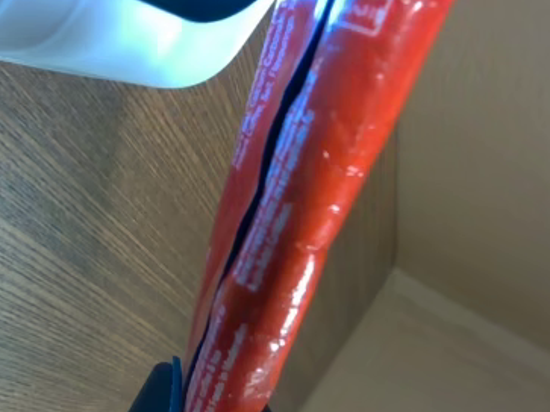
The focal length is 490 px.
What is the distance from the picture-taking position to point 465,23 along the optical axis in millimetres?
304

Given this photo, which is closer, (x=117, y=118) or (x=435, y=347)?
(x=117, y=118)

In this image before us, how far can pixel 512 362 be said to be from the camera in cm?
66.6

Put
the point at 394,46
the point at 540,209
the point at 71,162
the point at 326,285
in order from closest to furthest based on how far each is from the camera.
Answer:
the point at 394,46 < the point at 71,162 < the point at 540,209 < the point at 326,285

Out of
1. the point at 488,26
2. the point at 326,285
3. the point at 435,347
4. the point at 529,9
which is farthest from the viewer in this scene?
the point at 435,347

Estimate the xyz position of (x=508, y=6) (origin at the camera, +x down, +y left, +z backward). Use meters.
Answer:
(-0.106, -0.122, -0.280)

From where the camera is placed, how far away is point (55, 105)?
0.464 feet

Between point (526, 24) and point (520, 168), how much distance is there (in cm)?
13.8

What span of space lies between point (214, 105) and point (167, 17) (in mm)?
132

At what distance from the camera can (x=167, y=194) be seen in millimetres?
210

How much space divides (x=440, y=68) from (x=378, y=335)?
0.434 m

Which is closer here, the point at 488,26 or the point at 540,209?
the point at 488,26

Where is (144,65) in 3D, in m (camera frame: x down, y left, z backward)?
(-0.025, 0.023, -0.084)

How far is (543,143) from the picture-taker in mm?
358

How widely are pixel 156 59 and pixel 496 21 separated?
262 mm

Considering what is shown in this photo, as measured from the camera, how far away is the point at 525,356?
26.22 inches

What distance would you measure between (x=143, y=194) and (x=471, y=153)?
11.76 inches

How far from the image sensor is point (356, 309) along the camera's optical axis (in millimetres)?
644

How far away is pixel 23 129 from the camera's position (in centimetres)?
13.6

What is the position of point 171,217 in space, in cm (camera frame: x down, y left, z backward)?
(0.5, 4.8, -22.1)

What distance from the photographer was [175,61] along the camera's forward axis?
89 mm

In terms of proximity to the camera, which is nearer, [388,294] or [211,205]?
[211,205]

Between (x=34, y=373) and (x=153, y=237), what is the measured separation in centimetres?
7.5
